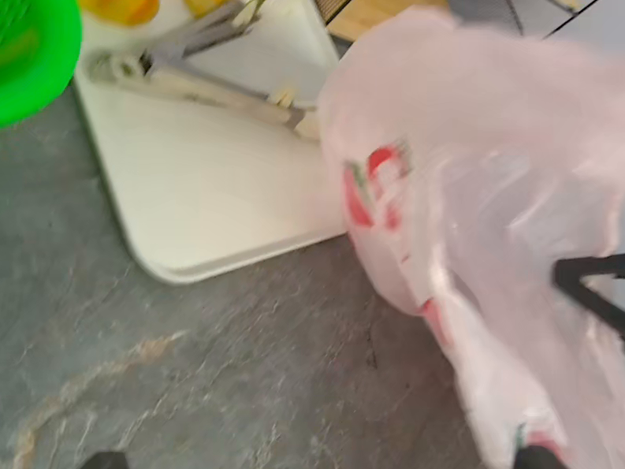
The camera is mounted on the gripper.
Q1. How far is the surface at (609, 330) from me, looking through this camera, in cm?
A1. 32.7 cm

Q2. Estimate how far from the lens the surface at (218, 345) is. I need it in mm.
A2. 344 mm

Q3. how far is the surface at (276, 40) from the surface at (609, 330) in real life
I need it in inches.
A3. 13.6 in

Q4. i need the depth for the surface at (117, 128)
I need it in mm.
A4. 345 mm

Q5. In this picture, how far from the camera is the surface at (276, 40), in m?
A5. 0.483 m

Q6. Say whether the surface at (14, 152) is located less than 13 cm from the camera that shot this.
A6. nope

